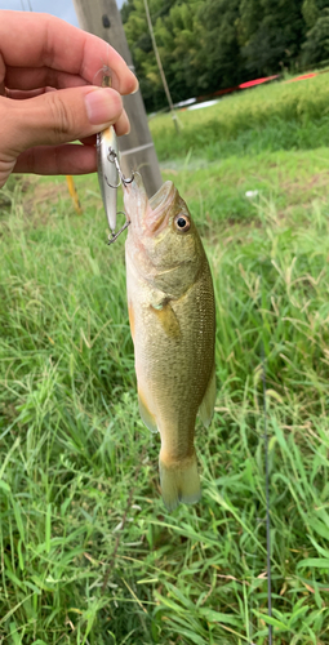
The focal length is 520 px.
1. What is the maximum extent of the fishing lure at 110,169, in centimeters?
8.4 centimetres
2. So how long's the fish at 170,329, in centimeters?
16.0 centimetres
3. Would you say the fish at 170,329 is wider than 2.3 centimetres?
yes
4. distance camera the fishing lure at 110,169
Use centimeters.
24.8 centimetres
